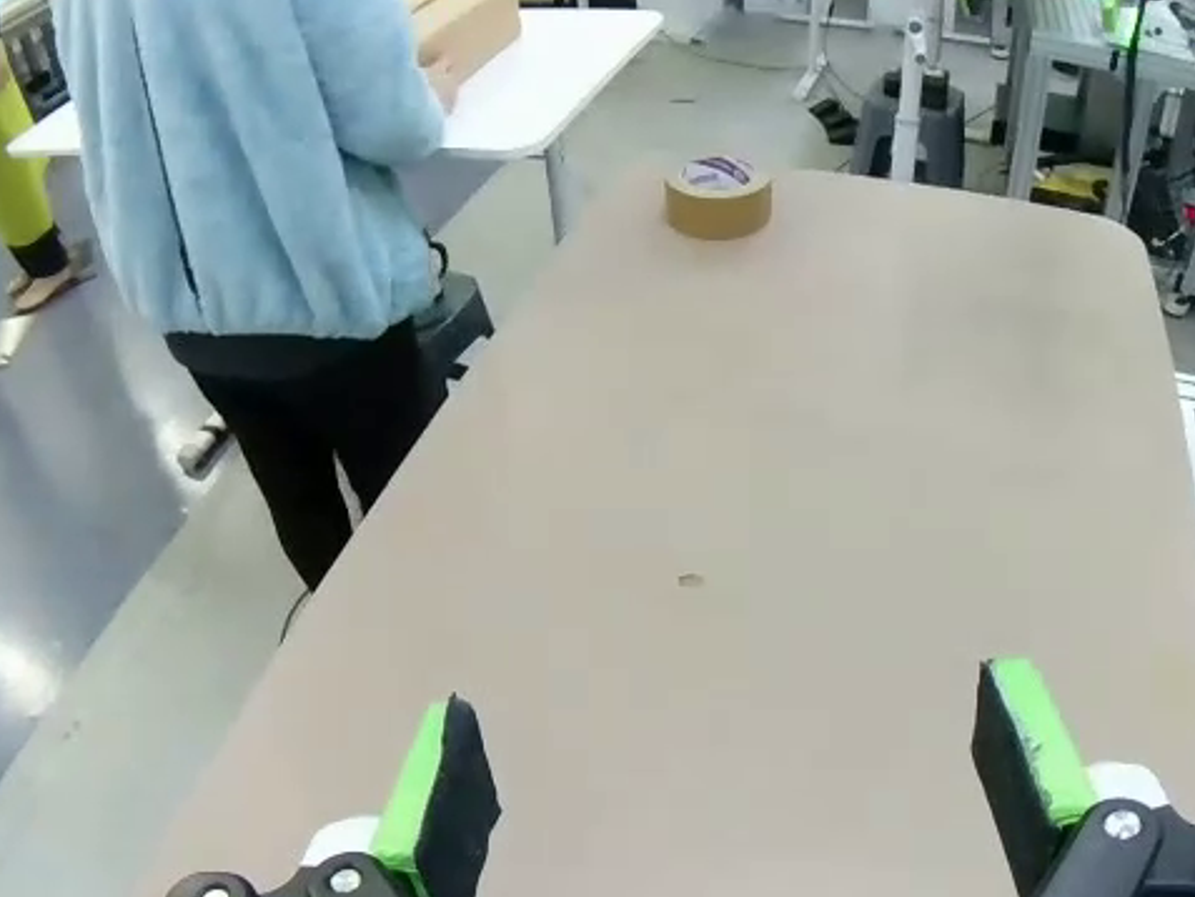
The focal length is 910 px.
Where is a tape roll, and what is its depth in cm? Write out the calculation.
Position in the image: (720, 196)
Edge pixels: (665, 197), (770, 197)
Size in the image = 770 - 665 = 105 px
Actual size ~ 10.5 cm
Depth = focal length * actual size / size in the image = 910 * 10.5 / 105 = 91.0 cm
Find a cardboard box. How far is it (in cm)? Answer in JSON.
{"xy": [457, 26], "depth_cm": 124.2}
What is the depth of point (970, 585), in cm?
56.9
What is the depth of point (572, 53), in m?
1.347
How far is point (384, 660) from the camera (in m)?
0.542
